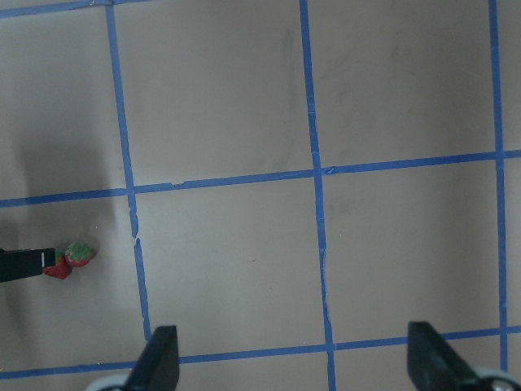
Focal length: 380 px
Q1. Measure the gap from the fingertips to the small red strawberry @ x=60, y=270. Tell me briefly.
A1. 41.8 centimetres, roughly.

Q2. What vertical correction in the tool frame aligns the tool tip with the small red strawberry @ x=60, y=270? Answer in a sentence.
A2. Move the gripper 6.9 centimetres down.

